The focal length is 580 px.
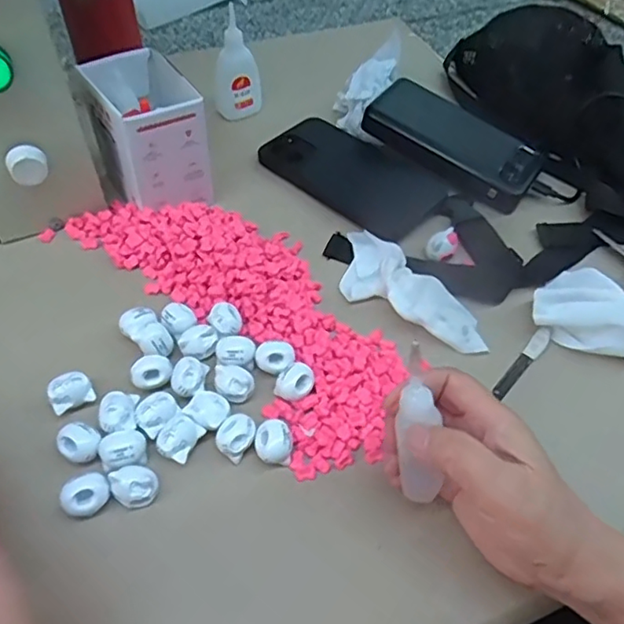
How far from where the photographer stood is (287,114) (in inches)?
28.50

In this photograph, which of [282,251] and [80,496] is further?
[282,251]

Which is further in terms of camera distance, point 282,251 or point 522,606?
point 282,251

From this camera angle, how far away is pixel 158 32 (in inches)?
27.17

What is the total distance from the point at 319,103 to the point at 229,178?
262 millimetres

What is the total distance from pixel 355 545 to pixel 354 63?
0.570m

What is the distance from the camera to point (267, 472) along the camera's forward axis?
34.5cm

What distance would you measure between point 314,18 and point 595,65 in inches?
13.19

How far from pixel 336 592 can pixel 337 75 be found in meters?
0.591

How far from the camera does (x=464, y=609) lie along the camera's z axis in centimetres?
30.9

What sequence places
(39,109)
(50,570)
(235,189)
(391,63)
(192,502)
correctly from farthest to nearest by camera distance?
(391,63) → (235,189) → (39,109) → (192,502) → (50,570)

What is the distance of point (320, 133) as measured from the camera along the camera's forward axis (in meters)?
0.541

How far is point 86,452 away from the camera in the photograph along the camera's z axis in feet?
1.105

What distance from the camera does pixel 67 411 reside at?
36.1cm

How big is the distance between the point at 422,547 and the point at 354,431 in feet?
0.248

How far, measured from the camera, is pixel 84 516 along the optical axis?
32.0 centimetres

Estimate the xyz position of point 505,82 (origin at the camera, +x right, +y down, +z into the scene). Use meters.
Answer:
(0.190, -0.225, 0.571)

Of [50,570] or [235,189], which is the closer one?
[50,570]

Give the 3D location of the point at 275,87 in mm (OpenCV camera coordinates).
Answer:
(-44, -273, 710)

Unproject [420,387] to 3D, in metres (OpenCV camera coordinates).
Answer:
(0.053, 0.037, 0.287)

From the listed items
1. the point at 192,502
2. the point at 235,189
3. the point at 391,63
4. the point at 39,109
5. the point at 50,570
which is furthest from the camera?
the point at 391,63

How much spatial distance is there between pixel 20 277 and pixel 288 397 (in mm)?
237

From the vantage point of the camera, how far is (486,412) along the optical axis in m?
0.291
